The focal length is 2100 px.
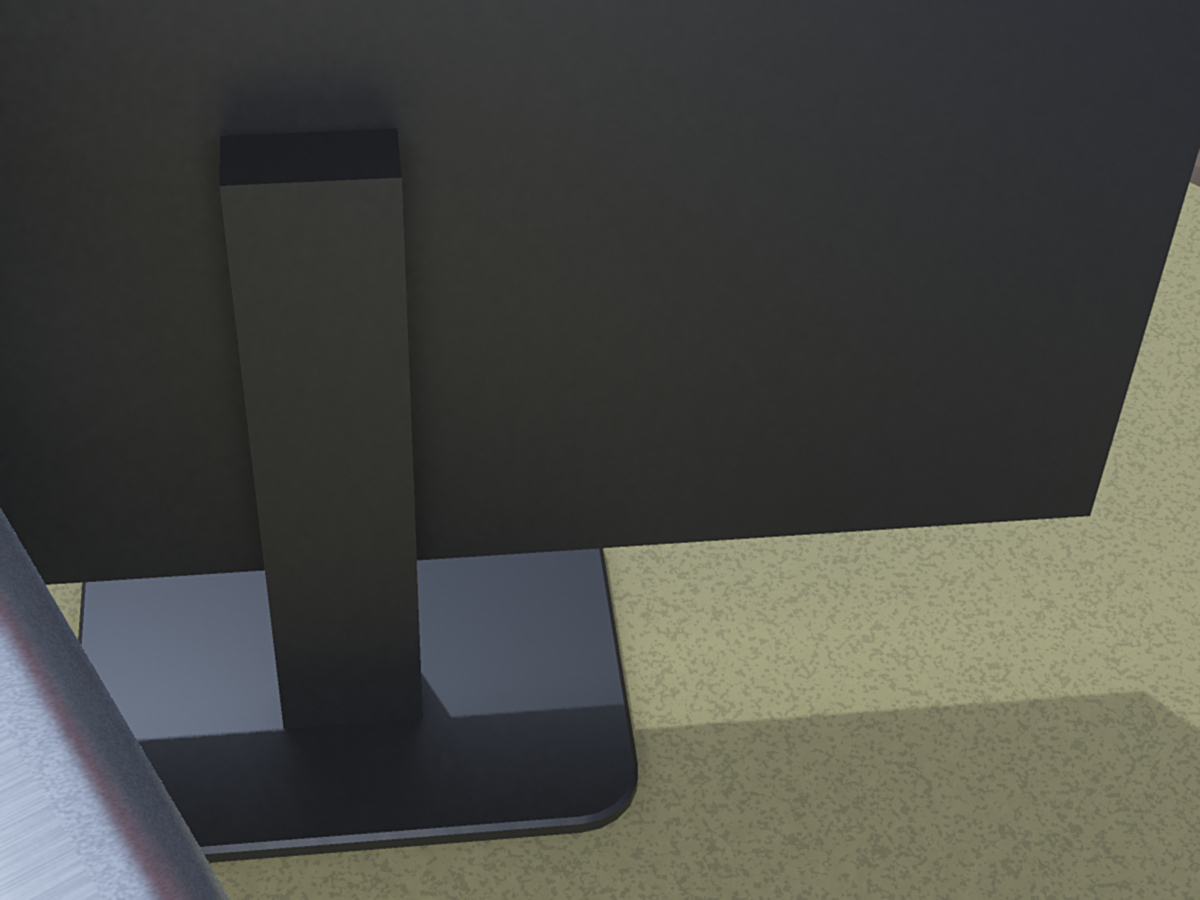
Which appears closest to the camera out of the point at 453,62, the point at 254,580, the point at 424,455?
the point at 453,62

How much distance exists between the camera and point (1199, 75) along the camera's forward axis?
2.240 ft

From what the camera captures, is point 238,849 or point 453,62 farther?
point 238,849

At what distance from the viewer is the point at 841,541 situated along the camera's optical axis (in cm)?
92.0

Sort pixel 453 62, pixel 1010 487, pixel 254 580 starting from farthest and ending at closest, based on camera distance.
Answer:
pixel 254 580
pixel 1010 487
pixel 453 62

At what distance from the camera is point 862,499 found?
2.659ft

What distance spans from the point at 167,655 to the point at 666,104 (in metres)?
0.331

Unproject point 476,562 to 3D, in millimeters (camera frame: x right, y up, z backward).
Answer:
(-53, -48, -891)

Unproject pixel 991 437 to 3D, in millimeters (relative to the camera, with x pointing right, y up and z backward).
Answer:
(148, 5, -794)

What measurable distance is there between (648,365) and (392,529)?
0.358 ft

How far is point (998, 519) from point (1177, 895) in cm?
15.8

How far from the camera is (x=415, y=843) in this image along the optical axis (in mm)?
798

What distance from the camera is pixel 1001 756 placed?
841mm

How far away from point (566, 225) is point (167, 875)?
13.91 inches

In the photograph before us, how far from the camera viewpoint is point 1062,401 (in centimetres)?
78.5

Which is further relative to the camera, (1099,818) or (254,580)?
(254,580)

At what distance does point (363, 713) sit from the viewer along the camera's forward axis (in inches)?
32.49

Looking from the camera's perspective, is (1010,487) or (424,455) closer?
(424,455)

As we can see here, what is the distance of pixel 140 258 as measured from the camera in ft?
2.244

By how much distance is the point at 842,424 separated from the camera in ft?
2.557

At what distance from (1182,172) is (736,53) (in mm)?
168

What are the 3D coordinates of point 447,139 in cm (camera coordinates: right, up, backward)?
(-4.8, 9.8, -66.5)

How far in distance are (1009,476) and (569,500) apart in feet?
0.563
